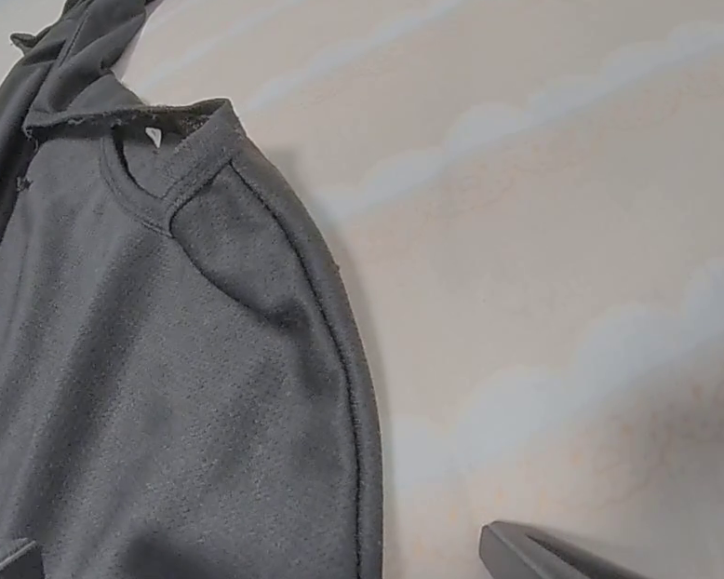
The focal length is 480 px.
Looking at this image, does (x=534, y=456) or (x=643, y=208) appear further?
(x=643, y=208)

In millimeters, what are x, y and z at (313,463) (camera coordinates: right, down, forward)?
(-9, 37, 99)

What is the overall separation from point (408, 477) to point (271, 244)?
0.215ft

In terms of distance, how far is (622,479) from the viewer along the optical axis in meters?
0.085

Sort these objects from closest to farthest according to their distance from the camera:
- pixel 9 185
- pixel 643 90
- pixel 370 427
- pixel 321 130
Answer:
pixel 370 427, pixel 643 90, pixel 321 130, pixel 9 185

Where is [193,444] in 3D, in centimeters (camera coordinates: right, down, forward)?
(-4.1, 3.9, 11.1)

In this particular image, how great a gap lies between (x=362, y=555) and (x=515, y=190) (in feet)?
0.312

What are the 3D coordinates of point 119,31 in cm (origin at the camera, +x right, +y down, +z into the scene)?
(-15.0, -17.1, 26.4)

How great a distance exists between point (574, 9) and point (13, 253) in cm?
25.3

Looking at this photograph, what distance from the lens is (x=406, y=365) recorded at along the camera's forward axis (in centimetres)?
11.0

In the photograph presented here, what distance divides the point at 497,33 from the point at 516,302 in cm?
11.0

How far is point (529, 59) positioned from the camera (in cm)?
15.3

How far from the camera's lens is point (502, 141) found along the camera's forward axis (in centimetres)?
13.8

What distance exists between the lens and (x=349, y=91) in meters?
0.171

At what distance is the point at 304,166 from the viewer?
15.6 cm

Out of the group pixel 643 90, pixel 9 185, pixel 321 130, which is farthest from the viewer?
pixel 9 185

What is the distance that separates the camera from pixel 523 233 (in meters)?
0.120

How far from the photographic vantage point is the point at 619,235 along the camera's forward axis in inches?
4.42

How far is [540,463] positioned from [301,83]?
158 millimetres

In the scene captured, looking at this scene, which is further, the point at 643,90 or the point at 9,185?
the point at 9,185

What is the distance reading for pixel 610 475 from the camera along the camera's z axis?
0.283 feet

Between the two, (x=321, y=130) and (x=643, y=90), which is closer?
(x=643, y=90)

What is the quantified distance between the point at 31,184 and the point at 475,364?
9.05 inches
